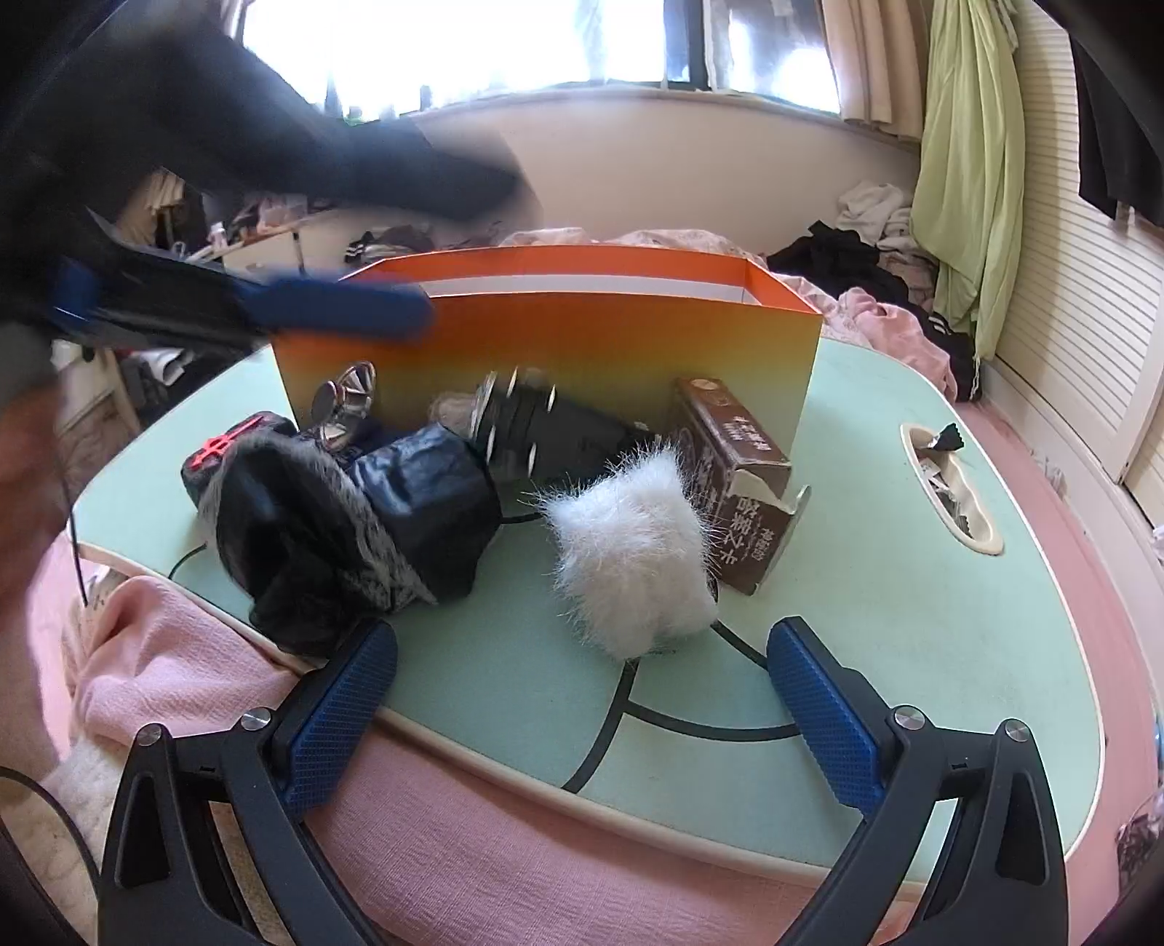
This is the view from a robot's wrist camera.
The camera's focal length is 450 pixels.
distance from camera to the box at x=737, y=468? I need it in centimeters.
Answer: Its depth is about 11.1 cm.
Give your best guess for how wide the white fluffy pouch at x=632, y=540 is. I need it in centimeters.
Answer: 3.4 cm or so.
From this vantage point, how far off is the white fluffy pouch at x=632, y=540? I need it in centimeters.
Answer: 8.8 cm, roughly.
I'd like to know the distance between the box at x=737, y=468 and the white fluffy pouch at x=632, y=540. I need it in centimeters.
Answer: It comes to 4.1 cm.
